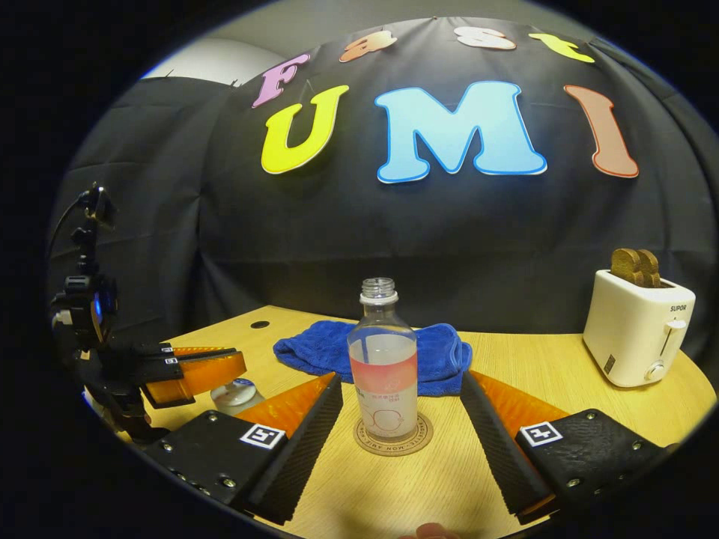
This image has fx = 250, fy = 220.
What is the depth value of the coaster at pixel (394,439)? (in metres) 0.195
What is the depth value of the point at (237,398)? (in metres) 0.214
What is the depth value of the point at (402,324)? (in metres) 0.194
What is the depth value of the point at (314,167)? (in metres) 0.599
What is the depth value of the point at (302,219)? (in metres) 0.644
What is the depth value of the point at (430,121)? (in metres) 0.420
